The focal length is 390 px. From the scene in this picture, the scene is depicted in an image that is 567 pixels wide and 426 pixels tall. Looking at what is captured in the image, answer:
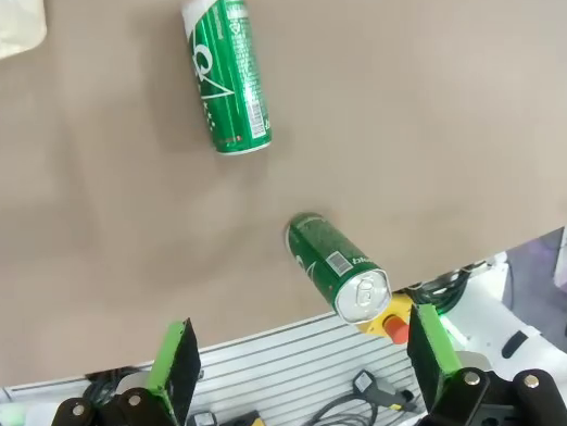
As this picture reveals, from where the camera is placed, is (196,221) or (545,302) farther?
(545,302)

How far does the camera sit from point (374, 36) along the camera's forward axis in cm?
41.6

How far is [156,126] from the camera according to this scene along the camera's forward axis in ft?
1.149

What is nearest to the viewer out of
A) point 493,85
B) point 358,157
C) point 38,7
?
point 38,7

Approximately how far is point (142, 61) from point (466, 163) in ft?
1.608

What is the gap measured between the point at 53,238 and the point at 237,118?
213mm

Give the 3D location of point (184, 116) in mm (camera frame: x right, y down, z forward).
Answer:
(-94, -92, 358)

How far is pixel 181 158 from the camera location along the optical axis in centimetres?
37.3

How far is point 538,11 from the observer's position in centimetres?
53.4

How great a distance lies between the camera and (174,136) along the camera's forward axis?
36.1 cm

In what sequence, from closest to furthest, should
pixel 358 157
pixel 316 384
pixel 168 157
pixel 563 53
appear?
pixel 168 157, pixel 358 157, pixel 563 53, pixel 316 384

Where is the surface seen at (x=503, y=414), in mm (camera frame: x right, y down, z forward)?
(59, 53, 83)

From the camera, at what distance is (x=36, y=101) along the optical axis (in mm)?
288

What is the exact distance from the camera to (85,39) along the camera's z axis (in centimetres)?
28.9

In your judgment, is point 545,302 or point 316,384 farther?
point 545,302

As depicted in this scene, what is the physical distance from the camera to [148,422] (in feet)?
0.285

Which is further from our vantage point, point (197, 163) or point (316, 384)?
point (316, 384)

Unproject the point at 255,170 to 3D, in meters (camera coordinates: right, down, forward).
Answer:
(-0.029, -0.046, 0.414)

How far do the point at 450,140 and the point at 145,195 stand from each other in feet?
1.393

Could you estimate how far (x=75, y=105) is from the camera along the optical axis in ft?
1.007

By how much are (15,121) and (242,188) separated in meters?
0.240

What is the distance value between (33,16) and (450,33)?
49.4 centimetres
